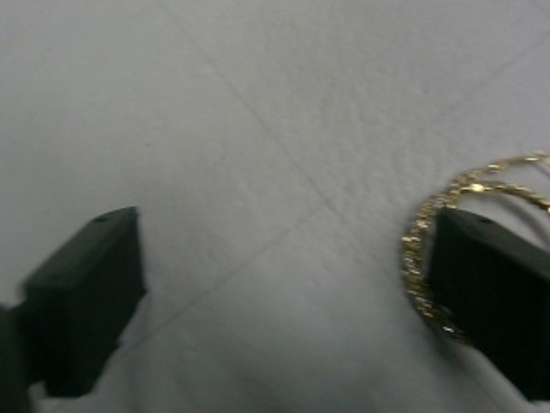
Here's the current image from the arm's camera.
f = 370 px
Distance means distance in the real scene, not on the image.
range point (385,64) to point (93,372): 115 mm
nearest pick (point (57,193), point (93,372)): point (93,372)
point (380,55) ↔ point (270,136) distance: 44 mm
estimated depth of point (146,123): 118 mm
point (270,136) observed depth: 115 mm
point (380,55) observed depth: 121 mm
